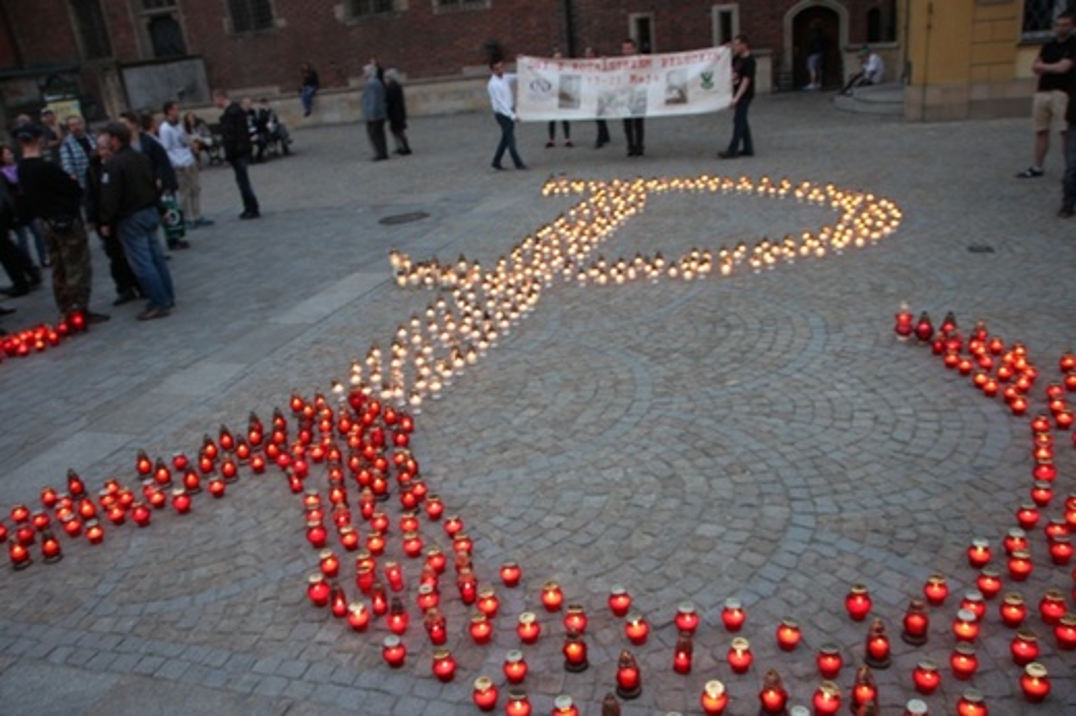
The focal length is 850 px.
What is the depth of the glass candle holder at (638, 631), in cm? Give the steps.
Opposite edges: (637, 614), (637, 645)
True size ≈ 15.4 cm
Apparent size = 645 − 614 = 31 px
Depth = focal length × true size / apparent size = 850 × 15.4 / 31 = 422.3 cm
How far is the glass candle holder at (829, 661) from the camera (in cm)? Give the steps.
Opposite edges: (829, 644), (829, 679)
True size ≈ 15.8 cm
Apparent size = 679 − 644 = 35 px
Depth = focal length × true size / apparent size = 850 × 15.8 / 35 = 383.7 cm
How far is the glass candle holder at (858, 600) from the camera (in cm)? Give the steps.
Opposite edges: (858, 584), (858, 621)
True size ≈ 18.7 cm
Apparent size = 621 − 584 = 37 px
Depth = focal length × true size / apparent size = 850 × 18.7 / 37 = 429.6 cm
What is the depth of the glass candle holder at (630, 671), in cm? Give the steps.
Opposite edges: (628, 649), (628, 699)
True size ≈ 22.7 cm
Apparent size = 699 − 649 = 50 px
Depth = focal length × true size / apparent size = 850 × 22.7 / 50 = 385.9 cm
